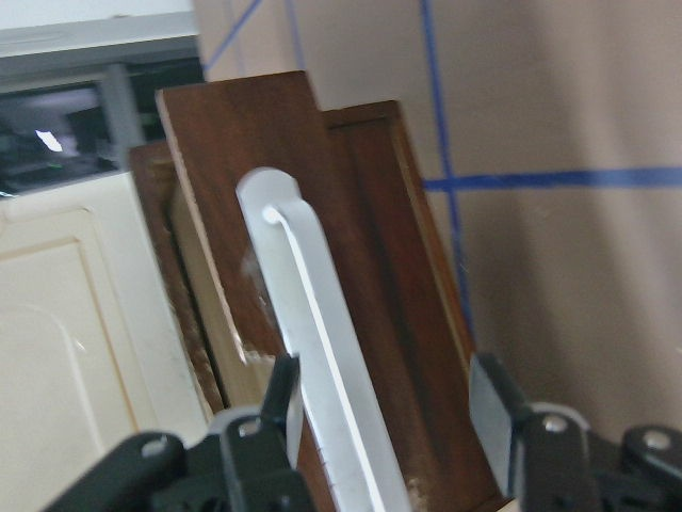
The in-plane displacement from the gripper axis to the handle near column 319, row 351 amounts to 2.7 cm left and 2.1 cm down.
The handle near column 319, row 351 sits 7.6 cm from the gripper's fingertips.
